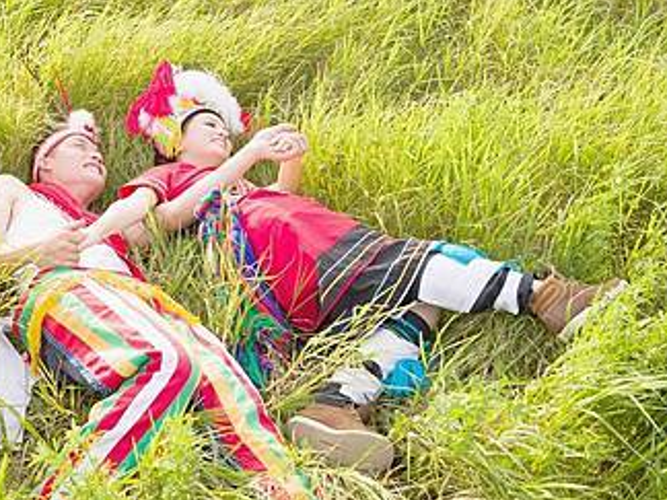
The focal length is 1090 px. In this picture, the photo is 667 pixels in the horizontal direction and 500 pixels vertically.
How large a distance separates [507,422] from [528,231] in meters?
0.87

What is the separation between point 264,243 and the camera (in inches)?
126

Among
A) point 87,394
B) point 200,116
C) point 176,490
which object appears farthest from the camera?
point 200,116

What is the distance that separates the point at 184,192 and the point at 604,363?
1397 mm

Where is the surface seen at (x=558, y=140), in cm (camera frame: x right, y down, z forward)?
(70, -34, 348)

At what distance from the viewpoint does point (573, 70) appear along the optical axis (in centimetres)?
392

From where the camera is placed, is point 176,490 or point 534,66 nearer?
point 176,490

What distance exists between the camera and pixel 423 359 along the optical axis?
9.86ft

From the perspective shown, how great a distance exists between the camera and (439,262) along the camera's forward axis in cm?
307

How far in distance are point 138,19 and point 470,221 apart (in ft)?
4.85

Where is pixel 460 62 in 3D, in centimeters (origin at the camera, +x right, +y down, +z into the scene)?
(46, -68, 402)

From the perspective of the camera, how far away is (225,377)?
8.56 feet

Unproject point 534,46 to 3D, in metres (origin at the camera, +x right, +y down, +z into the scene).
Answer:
(0.73, -0.74, 4.04)

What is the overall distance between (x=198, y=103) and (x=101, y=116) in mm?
395

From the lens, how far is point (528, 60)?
4022 mm

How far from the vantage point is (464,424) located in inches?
96.5

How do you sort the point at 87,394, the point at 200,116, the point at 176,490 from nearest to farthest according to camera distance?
the point at 176,490 → the point at 87,394 → the point at 200,116

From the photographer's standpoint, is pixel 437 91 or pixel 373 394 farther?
pixel 437 91

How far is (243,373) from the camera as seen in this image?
2.71 metres

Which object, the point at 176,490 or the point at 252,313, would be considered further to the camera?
the point at 252,313

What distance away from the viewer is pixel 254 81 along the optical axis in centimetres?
392

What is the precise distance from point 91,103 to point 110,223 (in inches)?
29.9

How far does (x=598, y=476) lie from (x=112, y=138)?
2.04 meters
